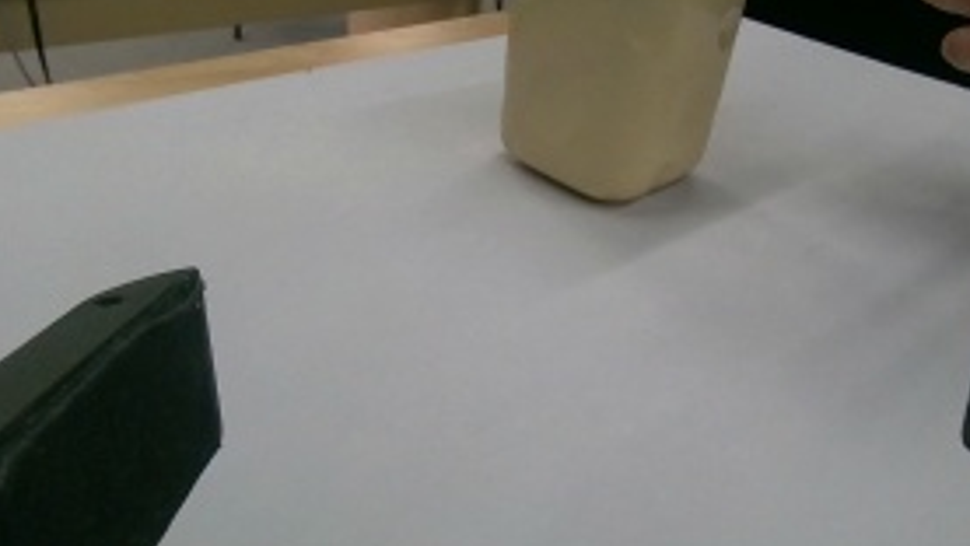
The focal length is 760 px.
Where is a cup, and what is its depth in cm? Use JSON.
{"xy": [628, 12], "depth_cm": 29.9}
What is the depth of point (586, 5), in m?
0.309
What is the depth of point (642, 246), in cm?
32.9
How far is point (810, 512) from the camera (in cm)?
21.7
